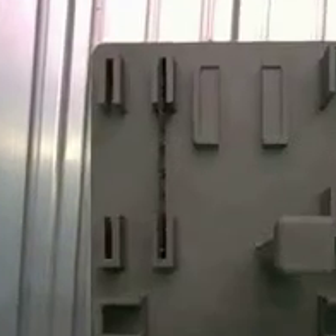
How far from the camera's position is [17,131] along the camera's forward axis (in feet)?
1.657

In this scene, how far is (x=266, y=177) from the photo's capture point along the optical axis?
476 millimetres

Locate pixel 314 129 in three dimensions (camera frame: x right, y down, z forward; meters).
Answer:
(0.102, -0.026, 0.478)

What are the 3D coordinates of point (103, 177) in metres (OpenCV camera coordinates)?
(-0.045, 0.008, 0.486)

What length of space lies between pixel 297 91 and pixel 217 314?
0.165m

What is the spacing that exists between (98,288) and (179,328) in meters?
0.063

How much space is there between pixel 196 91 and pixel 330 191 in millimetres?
114

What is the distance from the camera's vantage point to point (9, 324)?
484 millimetres

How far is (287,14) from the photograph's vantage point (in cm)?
50.3

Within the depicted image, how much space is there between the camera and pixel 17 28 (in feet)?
1.695

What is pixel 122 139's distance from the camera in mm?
488

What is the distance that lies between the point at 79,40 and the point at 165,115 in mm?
86

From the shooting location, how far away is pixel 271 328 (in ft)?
1.518

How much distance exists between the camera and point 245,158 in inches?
18.82

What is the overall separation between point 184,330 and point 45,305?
0.102 metres

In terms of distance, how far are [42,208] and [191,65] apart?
0.146 metres

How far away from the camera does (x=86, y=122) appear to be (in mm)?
504

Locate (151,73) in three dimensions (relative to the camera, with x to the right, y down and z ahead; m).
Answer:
(-0.011, -0.065, 0.492)
